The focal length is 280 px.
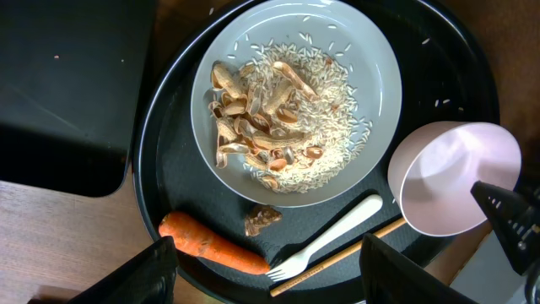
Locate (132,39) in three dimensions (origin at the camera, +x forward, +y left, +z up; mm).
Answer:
(220, 112, 92)

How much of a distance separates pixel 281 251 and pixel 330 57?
21.6cm

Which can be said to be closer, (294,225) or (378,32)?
(378,32)

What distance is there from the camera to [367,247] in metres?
0.09

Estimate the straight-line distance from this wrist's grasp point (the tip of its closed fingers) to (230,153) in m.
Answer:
0.16

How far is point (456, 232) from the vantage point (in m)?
0.28

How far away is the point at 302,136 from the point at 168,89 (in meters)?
0.12

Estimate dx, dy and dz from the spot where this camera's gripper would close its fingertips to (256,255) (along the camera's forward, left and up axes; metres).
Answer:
(0.212, 0.015, -0.081)

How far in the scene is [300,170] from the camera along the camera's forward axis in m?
0.27

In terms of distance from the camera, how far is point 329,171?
0.28 meters

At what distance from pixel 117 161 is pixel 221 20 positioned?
0.525 ft

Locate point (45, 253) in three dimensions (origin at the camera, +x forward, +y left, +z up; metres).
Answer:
(0.283, 0.235, -0.105)

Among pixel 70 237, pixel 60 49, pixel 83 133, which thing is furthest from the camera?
pixel 70 237

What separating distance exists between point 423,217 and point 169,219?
0.26m

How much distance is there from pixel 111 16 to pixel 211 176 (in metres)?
0.16

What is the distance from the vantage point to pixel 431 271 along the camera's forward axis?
14.54 inches

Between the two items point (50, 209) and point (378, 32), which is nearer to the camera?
point (378, 32)

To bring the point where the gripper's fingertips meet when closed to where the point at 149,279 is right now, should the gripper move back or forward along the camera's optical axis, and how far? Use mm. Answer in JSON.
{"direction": "back", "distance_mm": 20}

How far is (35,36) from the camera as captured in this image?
212 millimetres

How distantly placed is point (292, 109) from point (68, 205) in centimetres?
23.7

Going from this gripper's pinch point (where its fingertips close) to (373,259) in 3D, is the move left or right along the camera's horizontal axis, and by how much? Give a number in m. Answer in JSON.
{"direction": "right", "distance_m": 0.033}

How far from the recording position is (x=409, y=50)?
25.0cm

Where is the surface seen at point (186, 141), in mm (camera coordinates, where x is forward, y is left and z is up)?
(255, 79, 11)

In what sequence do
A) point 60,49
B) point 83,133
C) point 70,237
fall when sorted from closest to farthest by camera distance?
point 60,49, point 83,133, point 70,237

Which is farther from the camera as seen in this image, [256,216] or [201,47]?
[256,216]

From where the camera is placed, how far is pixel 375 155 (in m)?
0.27

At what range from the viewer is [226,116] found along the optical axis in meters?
0.23
